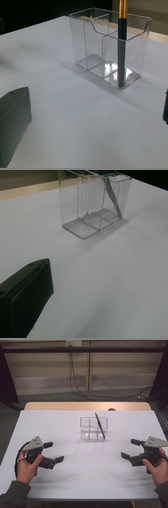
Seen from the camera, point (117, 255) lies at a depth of 9.4 inches.
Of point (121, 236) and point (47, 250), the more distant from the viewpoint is point (121, 236).
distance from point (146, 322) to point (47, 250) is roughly 6.6 inches
